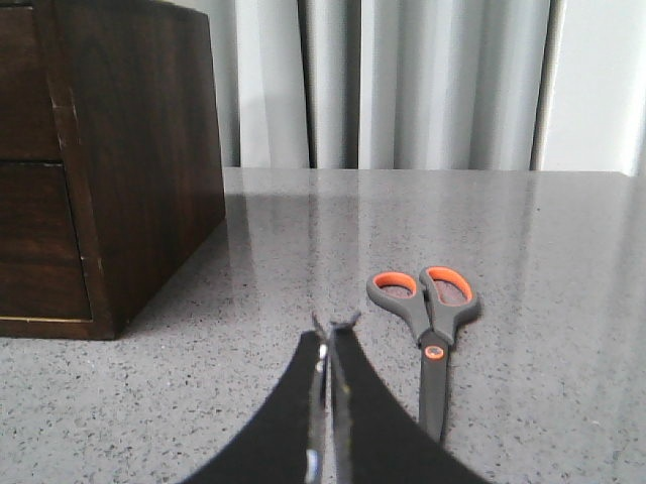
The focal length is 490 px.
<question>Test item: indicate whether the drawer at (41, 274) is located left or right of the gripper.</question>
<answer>Left</answer>
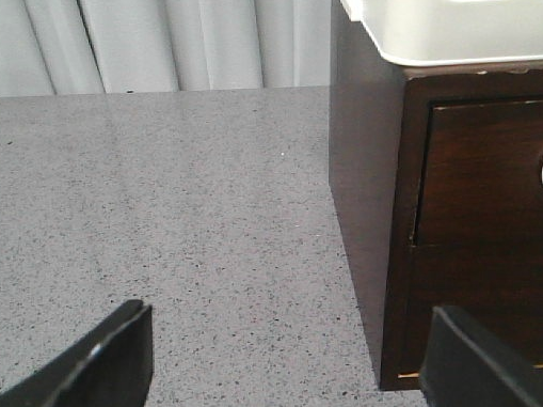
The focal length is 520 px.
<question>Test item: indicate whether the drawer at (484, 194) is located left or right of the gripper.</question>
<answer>Right</answer>
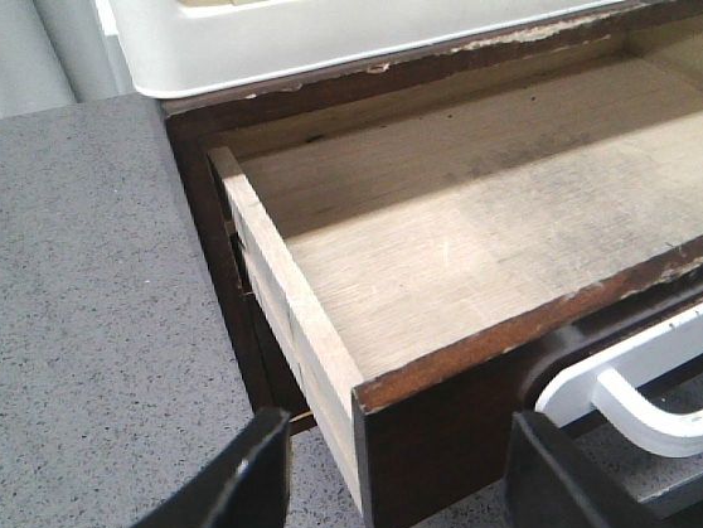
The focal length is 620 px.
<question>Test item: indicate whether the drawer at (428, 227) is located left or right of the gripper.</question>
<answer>Right</answer>
